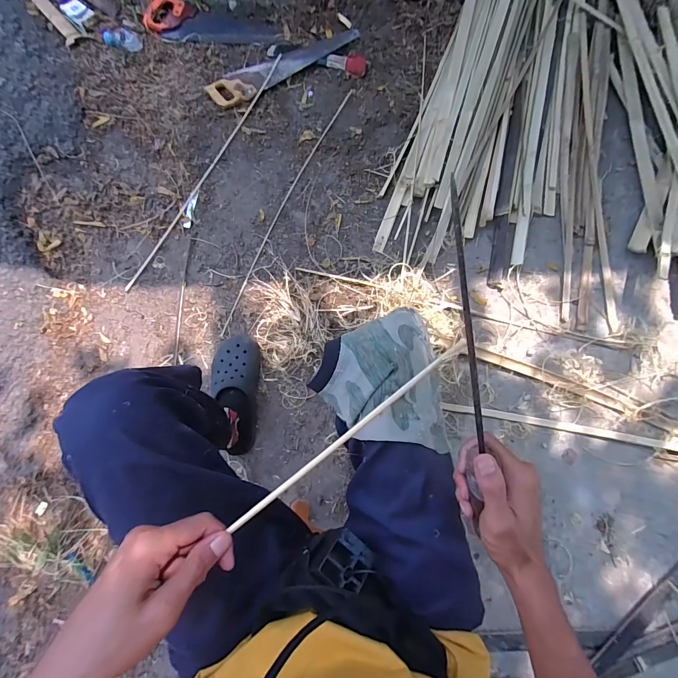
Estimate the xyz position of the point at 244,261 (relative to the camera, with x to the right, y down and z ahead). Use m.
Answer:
(-0.271, -0.222, 1.017)

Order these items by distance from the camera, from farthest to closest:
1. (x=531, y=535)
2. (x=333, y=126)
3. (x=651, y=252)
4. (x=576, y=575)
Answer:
(x=333, y=126) → (x=651, y=252) → (x=576, y=575) → (x=531, y=535)

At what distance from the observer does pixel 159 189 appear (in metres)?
1.092

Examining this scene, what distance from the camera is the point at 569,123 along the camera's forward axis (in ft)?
3.562

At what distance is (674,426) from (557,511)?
1.118 feet

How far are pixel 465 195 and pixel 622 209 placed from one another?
0.469 m

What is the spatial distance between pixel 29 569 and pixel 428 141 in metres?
1.502

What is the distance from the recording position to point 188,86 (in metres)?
1.173

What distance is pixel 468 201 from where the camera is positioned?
102.0 cm

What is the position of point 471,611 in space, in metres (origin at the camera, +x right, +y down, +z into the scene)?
(0.169, 0.347, 0.452)

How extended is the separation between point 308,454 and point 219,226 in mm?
701

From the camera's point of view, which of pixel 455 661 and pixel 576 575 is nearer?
pixel 455 661

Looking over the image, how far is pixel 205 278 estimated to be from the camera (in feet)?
3.303

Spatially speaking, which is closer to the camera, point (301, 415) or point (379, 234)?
point (301, 415)

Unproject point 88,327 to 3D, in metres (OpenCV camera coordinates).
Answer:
(-0.684, -0.032, 0.969)

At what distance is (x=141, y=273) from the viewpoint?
100.9 cm

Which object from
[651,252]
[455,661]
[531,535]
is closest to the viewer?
[531,535]

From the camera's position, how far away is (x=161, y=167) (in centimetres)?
110.3

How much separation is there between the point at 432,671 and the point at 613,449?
707 mm

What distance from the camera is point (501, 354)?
904 mm

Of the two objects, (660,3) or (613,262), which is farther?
(660,3)

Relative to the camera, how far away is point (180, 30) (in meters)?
1.210

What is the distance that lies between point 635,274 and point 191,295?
122.3 cm
